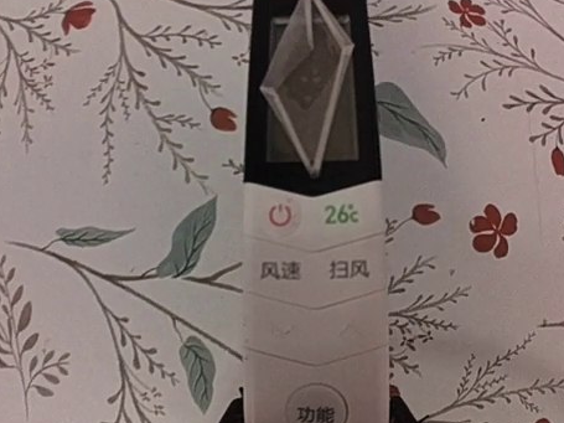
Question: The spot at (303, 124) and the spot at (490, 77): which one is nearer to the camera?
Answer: the spot at (303, 124)

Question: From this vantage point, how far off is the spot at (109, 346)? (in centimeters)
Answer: 12.2cm

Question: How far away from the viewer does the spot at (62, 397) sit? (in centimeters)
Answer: 12.0cm

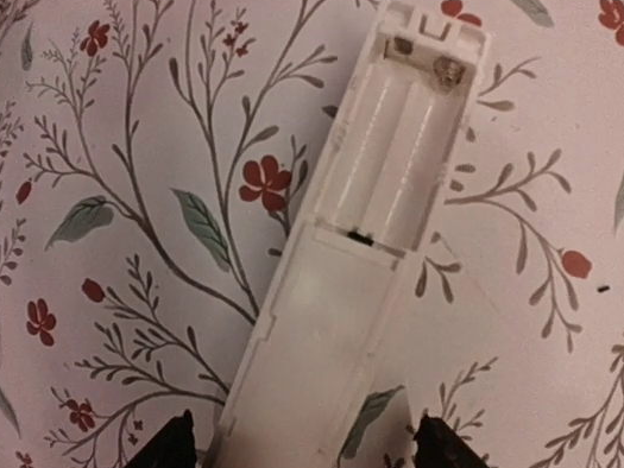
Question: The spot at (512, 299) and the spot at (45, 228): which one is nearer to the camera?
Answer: the spot at (512, 299)

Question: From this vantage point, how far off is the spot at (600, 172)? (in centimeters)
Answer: 9.8cm

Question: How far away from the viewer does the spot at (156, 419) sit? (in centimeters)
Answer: 11.3cm

